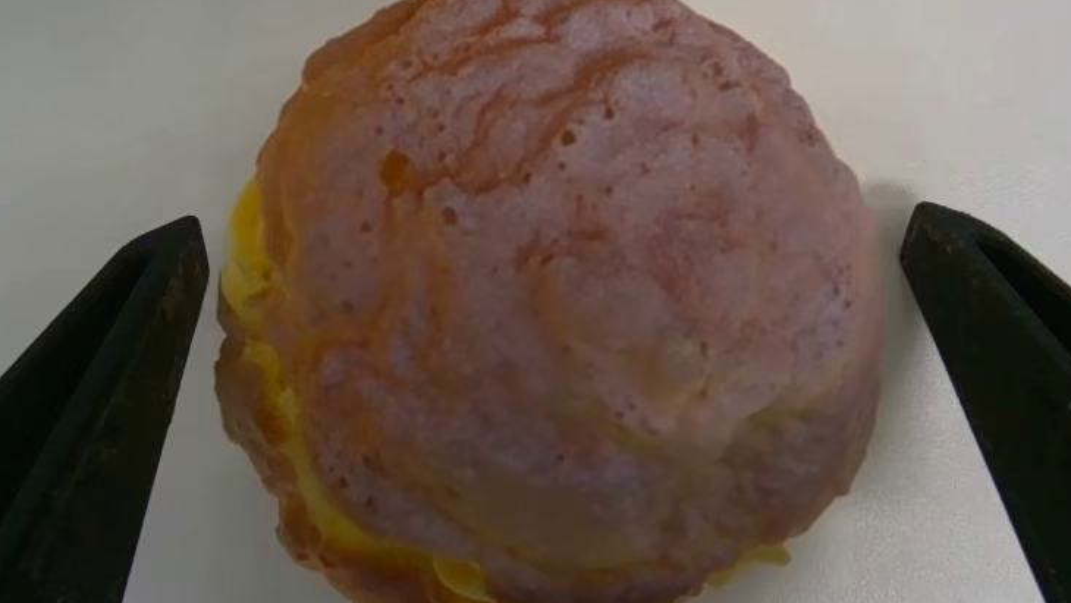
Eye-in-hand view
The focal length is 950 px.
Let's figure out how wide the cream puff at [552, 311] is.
Approximately 6.9 cm.

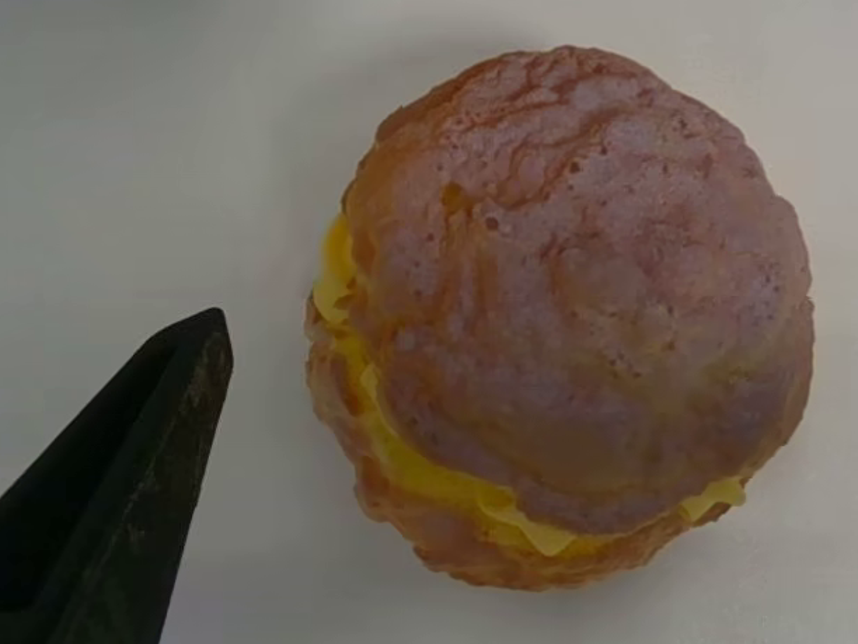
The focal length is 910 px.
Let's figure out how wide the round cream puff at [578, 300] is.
Approximately 7.1 cm.

